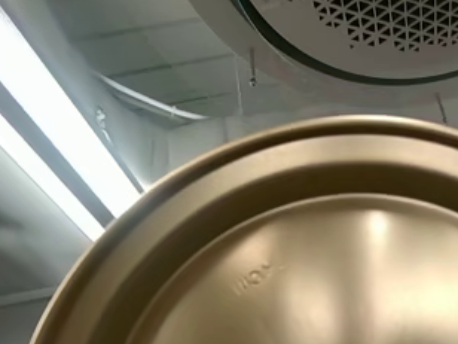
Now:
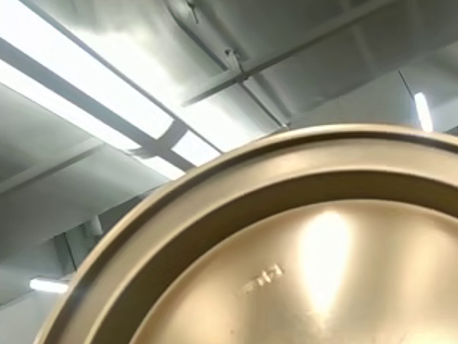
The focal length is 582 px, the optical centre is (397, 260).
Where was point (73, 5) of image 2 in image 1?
[151, 164]
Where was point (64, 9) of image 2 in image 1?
[143, 166]
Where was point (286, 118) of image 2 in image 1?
hidden
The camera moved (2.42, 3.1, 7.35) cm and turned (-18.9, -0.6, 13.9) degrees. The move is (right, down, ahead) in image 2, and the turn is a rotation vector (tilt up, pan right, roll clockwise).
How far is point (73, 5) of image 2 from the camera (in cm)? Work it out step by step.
Same point in image 1: (151, 164)
Lens distortion: too large to triangulate
Depth by eye ≈ 170.2 cm
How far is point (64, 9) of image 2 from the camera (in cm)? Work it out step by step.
Same point in image 1: (143, 166)
Lens distortion: too large to triangulate
Depth by eye ≈ 166.0 cm
